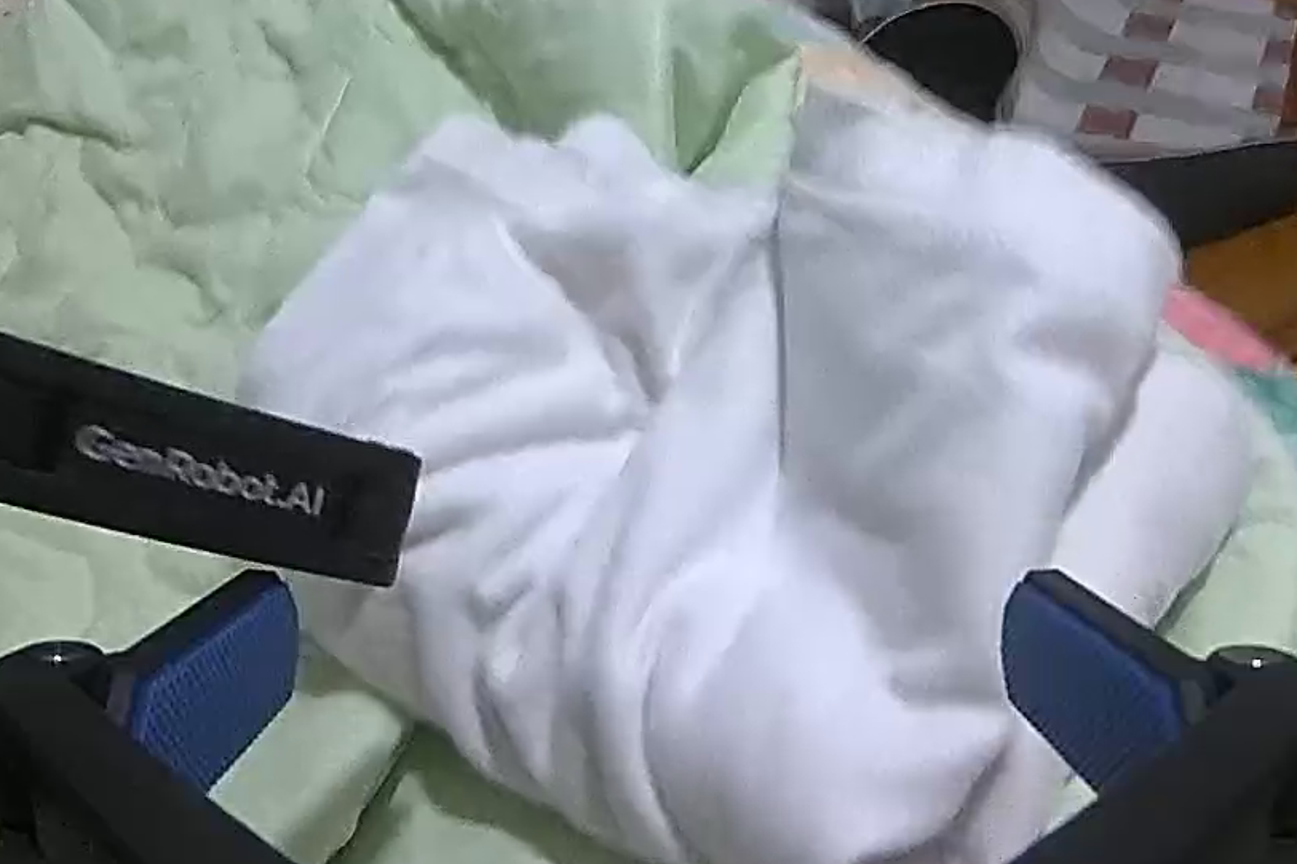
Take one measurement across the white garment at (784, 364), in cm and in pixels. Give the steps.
Actual size ≈ 16.0 cm
Endpoints: (528, 794), (937, 110)
Apparent size = √((937 − 528)² + (794 − 110)²) = 797 px
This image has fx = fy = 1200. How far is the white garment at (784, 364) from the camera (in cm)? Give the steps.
Distance from the camera = focal length × actual size ÷ apparent size = 1200 × 16.0 ÷ 797 = 24.1 cm
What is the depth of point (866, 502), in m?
0.210
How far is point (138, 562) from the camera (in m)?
0.353
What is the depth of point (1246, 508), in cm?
26.0
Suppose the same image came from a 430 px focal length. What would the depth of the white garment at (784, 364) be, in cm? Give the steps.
Distance from the camera = focal length × actual size ÷ apparent size = 430 × 16.0 ÷ 797 = 8.6 cm
